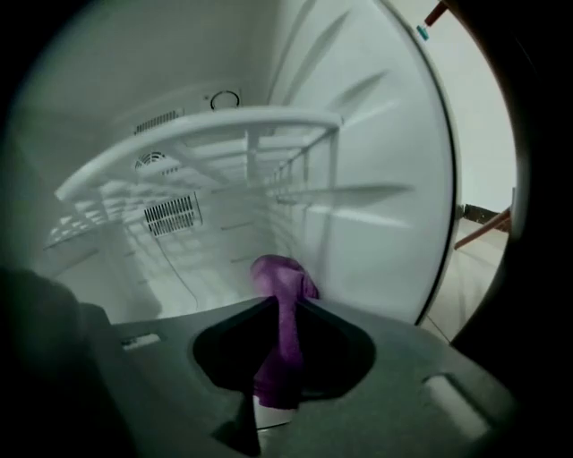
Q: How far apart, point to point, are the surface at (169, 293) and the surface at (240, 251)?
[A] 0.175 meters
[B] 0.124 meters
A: A
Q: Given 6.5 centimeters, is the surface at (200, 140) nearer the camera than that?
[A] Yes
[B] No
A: B
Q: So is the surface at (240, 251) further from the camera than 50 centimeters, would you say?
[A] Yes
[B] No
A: B
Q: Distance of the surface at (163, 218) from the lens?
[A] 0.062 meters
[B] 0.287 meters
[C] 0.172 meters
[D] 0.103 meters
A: C
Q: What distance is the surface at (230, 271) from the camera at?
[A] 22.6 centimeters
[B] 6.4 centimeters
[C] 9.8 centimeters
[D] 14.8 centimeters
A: A
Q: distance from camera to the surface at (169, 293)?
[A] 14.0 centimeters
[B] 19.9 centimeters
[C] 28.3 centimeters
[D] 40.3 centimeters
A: B
